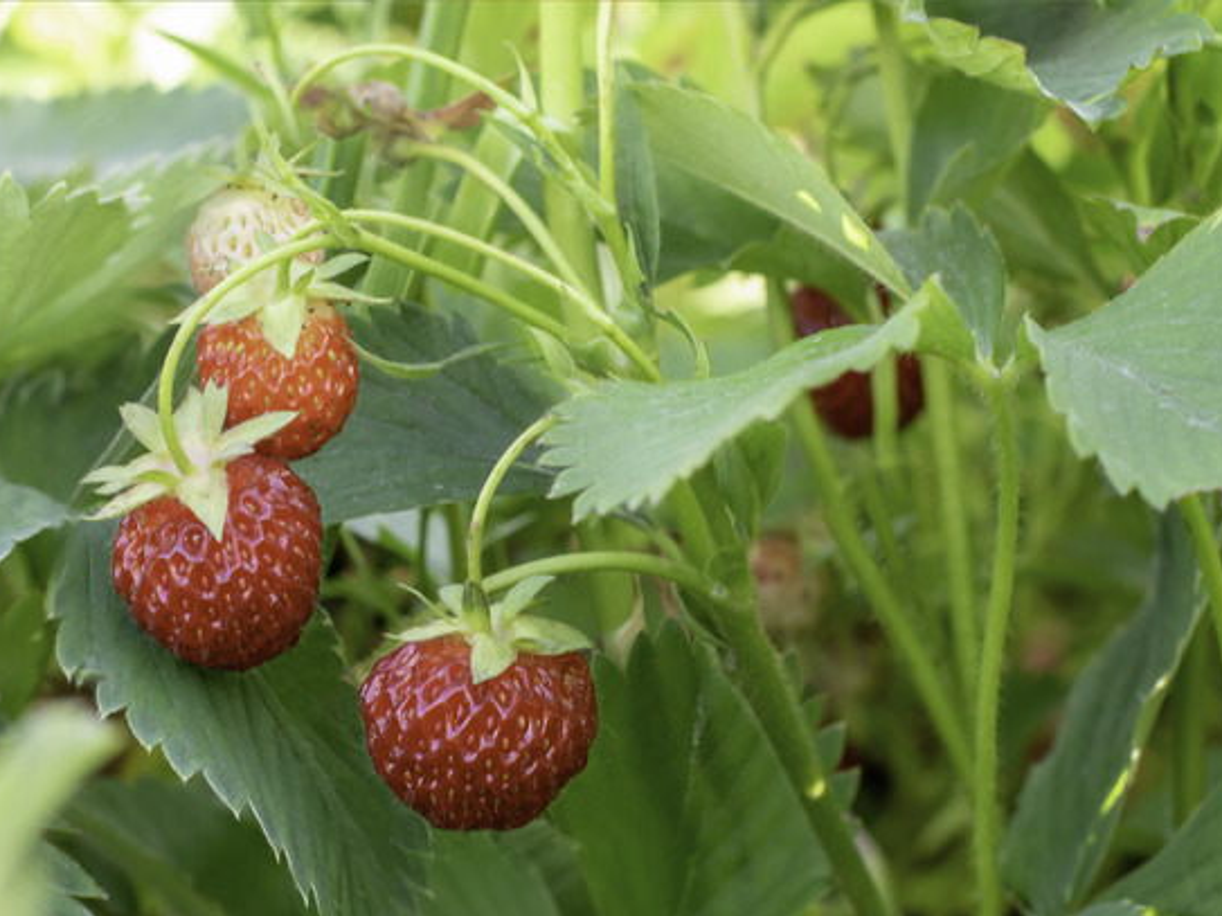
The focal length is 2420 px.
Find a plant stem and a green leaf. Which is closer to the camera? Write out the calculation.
Plant stem: at (867, 570), depth ≈ 35.2 cm
Green leaf: at (255, 748), depth ≈ 30.6 cm
Comparison: 30.6 < 35.2
Answer: green leaf
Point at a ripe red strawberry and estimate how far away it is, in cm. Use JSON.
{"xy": [478, 732], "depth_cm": 28.8}
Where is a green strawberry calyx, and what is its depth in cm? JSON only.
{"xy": [199, 453], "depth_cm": 30.0}
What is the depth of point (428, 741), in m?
0.29
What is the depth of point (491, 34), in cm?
39.8
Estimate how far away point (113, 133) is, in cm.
44.2
